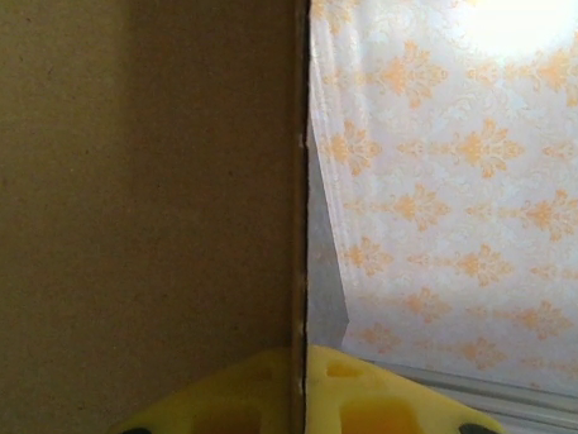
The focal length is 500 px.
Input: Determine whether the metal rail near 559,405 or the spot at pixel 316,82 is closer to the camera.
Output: The spot at pixel 316,82
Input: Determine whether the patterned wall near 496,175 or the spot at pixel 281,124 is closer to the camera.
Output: The spot at pixel 281,124
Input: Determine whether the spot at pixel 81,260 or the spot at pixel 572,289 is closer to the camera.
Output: The spot at pixel 81,260
